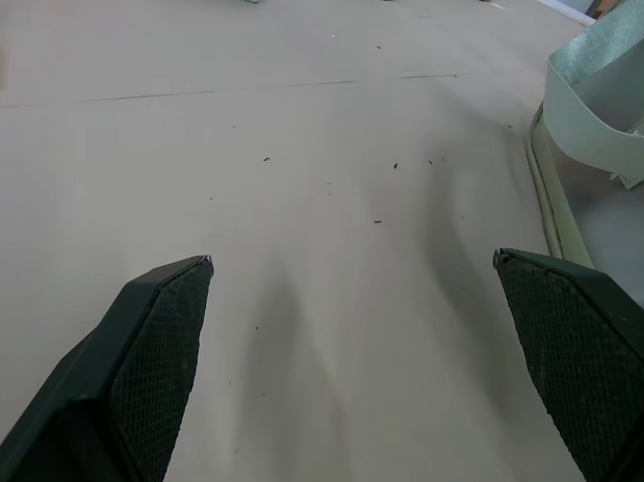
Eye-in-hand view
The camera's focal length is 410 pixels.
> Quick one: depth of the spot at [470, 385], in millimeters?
About 150 mm
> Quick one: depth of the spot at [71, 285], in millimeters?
About 139 mm
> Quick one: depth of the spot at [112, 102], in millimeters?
About 223 mm
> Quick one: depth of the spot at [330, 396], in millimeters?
About 135 mm
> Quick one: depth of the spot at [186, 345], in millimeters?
About 83 mm
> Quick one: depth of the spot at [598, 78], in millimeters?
About 228 mm
